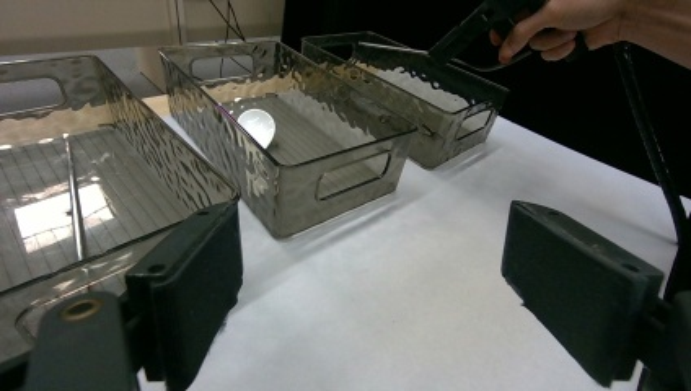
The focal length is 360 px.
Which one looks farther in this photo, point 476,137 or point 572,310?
point 476,137

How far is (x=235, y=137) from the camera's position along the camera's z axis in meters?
0.30

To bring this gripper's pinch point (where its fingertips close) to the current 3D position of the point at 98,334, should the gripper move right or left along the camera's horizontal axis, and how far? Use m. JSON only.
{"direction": "left", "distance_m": 0.047}

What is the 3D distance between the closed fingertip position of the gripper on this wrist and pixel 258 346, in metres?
0.16

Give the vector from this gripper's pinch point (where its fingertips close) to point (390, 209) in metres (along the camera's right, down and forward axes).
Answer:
(0.036, 0.006, 0.243)

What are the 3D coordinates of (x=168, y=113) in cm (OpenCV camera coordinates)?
(-21.7, -10.2, 43.3)

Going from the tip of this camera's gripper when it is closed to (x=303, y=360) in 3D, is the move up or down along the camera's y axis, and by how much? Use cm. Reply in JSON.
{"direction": "down", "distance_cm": 9.7}

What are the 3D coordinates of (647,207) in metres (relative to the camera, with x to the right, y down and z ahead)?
(0.385, 0.015, 0.446)

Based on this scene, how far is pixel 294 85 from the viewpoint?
47.6 centimetres

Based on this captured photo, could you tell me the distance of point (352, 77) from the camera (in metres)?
0.46

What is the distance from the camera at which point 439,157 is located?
0.42 m

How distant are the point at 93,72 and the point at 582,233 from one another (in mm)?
423

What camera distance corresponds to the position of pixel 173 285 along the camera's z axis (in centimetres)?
6.2

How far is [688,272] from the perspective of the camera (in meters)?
0.35

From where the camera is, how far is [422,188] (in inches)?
15.55

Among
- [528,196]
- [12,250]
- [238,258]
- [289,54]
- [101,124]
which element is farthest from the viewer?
[289,54]

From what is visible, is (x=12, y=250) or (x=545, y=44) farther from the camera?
(x=545, y=44)

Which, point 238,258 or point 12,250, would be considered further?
point 12,250

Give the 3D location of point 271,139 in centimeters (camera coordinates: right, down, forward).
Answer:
(-8.2, -6.3, 39.2)

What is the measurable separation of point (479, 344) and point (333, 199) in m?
0.16

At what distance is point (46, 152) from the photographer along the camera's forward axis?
1.092ft

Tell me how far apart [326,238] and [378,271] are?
0.05m

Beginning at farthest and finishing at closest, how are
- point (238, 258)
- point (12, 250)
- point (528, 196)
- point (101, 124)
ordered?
1. point (528, 196)
2. point (101, 124)
3. point (12, 250)
4. point (238, 258)

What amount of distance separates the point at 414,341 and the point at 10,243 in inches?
11.63

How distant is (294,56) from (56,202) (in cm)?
30.4

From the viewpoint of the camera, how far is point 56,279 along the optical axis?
0.523ft

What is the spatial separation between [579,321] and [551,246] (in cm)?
1.6
